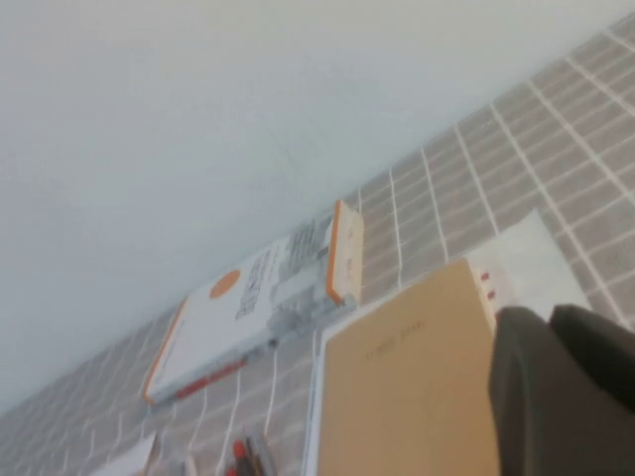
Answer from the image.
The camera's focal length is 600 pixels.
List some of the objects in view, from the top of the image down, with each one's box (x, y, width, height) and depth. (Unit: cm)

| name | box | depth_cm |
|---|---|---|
| white box | [143, 200, 220, 205] | 61.1 |
| brown cardboard sheet | [318, 260, 181, 216] | 39.4 |

